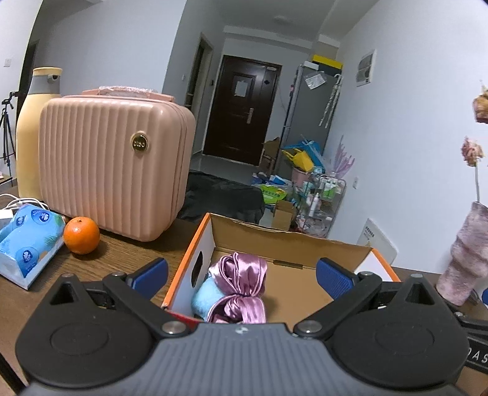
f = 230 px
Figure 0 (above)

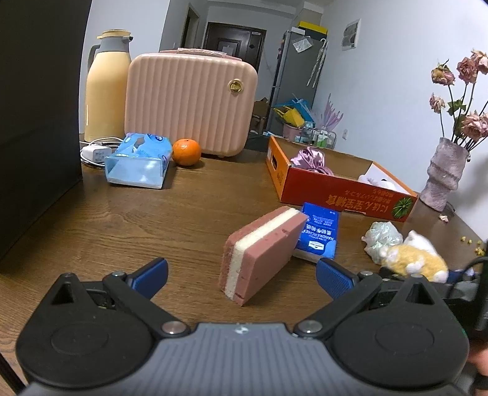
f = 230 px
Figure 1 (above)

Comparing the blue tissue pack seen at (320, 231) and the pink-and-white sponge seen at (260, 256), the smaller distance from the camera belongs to the pink-and-white sponge.
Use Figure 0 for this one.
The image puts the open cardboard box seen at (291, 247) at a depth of 16 inches.
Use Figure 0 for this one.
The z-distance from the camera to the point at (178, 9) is 76 inches.
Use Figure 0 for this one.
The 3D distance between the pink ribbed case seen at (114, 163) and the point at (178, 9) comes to 107 inches.
